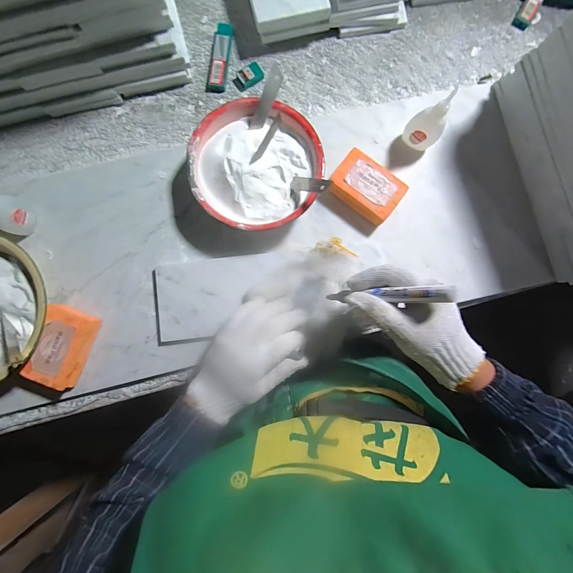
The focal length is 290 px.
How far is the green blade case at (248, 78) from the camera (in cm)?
43.2
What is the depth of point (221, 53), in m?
0.427
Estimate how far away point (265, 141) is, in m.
0.354
